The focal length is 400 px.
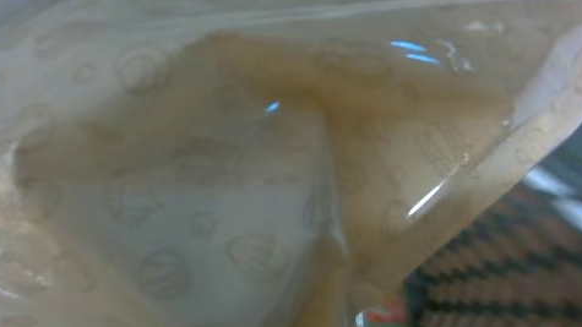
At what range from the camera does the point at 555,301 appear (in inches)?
9.96

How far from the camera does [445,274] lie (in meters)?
0.365

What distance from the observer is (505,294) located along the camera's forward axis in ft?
0.963

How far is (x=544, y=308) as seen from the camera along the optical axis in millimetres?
258

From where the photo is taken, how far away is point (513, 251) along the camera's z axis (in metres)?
0.296

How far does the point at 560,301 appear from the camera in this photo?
0.250 m

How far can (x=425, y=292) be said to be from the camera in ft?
1.266

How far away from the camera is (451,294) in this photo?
1.157 feet
